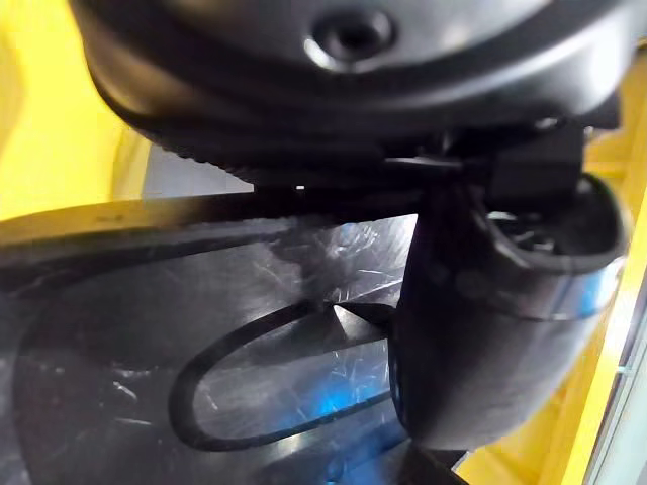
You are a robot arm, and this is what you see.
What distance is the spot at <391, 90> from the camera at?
It's about 46 millimeters away.
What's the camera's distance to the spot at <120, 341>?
71 millimeters.
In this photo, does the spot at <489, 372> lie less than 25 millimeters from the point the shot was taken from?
no
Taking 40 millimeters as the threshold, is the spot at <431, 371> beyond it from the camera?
yes
